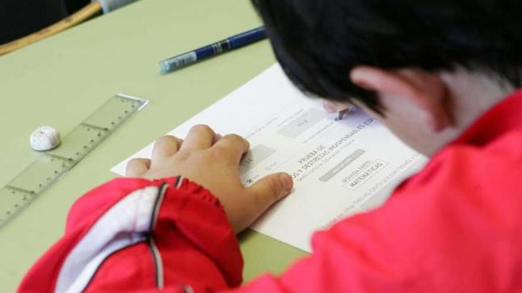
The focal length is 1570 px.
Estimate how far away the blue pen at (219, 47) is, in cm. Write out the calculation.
Edges: (160, 68), (265, 31)
True size parallel to the image plane: about 9.4 cm
Size in pixels = sqrt((265 - 160)^2 + (68 - 31)^2) = 111 px
Distance from the camera = focal length * true size / size in pixels = 1570 * 9.4 / 111 = 133.0 cm
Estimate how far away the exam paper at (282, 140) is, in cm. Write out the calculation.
Edges: (248, 81), (361, 212)
True size parallel to the image plane: about 12.8 cm
Size in pixels = sqrt((361 - 248)^2 + (212 - 81)^2) = 173 px
Distance from the camera = focal length * true size / size in pixels = 1570 * 12.8 / 173 = 116.2 cm
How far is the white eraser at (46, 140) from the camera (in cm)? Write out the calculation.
Edges: (29, 138), (60, 138)
True size parallel to the image plane: about 2.5 cm
Size in pixels = 60 - 29 = 31 px
Distance from the camera = focal length * true size / size in pixels = 1570 * 2.5 / 31 = 126.6 cm
